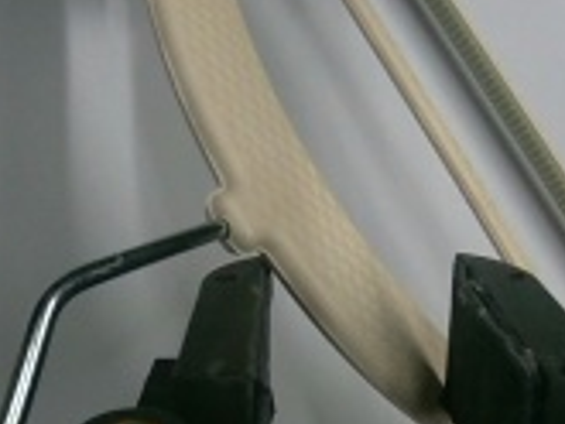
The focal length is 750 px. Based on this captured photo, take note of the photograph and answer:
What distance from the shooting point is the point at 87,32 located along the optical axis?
150 millimetres

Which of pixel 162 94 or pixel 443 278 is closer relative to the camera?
pixel 162 94

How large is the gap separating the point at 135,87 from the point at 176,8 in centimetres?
6.5

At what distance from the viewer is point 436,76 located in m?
0.202

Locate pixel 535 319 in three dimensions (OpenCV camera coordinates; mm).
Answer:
(28, 12, 80)

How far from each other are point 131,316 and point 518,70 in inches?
5.85

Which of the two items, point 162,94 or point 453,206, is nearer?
point 162,94

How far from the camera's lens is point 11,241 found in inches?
4.89

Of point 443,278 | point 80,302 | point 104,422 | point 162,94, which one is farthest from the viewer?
point 443,278

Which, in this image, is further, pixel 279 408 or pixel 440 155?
pixel 440 155

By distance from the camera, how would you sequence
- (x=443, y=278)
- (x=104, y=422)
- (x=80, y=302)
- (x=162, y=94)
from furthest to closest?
1. (x=443, y=278)
2. (x=162, y=94)
3. (x=80, y=302)
4. (x=104, y=422)

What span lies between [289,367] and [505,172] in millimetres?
93

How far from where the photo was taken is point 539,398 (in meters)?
0.071

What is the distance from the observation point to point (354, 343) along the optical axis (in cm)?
8.6

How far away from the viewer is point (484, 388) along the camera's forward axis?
0.265ft

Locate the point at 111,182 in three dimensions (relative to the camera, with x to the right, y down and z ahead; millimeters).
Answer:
(-31, -5, 139)

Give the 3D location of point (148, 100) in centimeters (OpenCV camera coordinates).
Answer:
(-2.6, -2.2, 15.0)

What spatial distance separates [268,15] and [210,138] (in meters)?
0.101

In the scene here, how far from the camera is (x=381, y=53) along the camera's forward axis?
0.185 m

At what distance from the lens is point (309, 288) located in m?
0.085

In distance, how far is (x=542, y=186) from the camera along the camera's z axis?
0.679 ft

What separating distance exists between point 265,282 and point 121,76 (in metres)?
0.076

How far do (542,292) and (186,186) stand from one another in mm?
78
